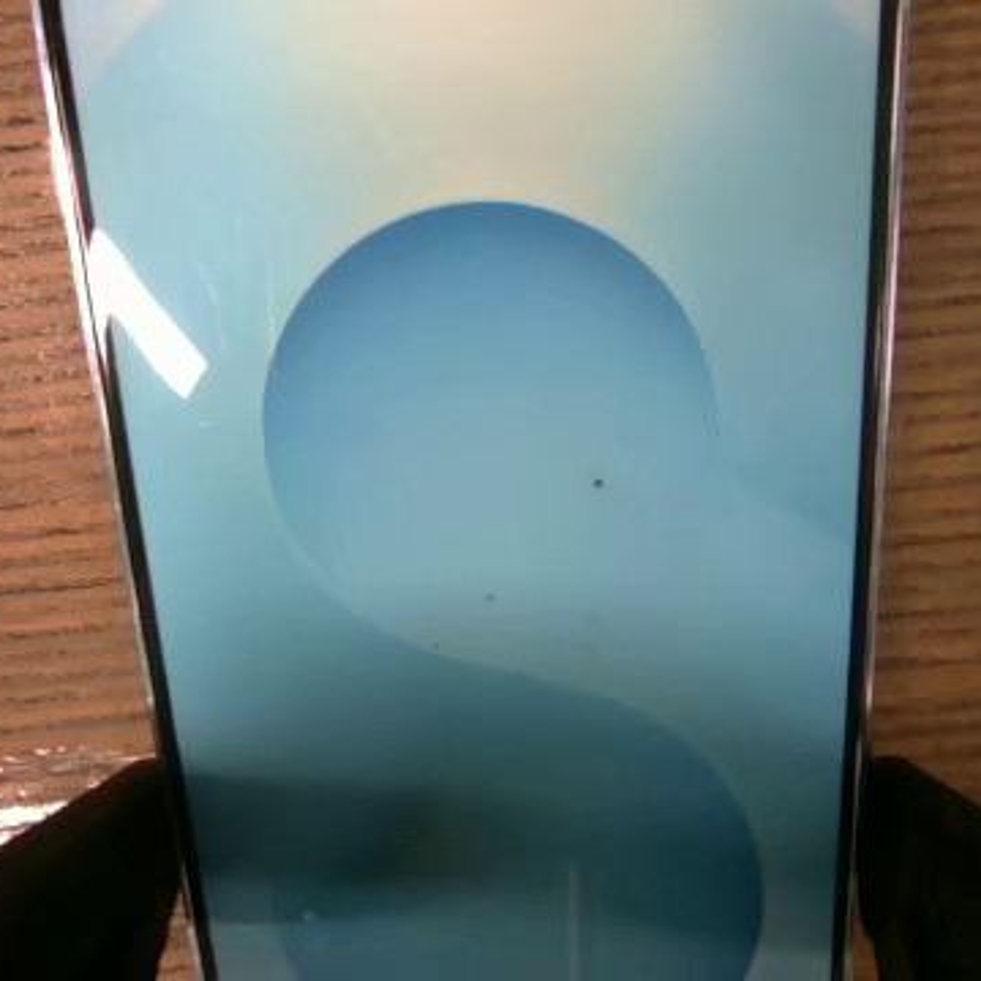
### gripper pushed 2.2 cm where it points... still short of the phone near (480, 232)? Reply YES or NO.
NO.

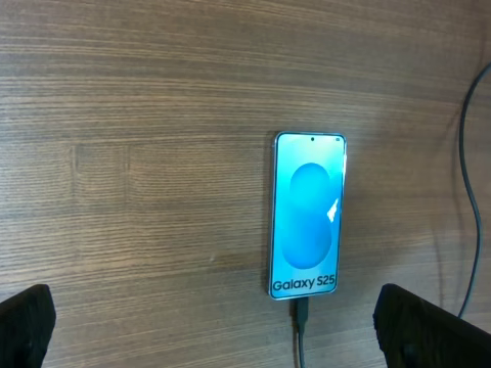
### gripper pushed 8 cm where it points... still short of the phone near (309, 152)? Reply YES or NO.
YES.

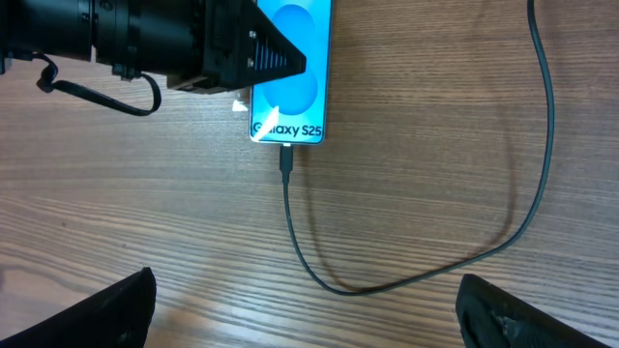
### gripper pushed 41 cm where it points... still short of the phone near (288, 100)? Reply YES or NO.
NO.

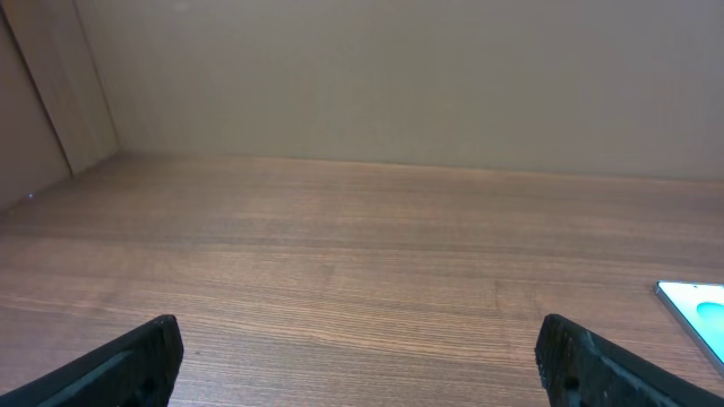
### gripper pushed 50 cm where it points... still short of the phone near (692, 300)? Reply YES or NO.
NO.

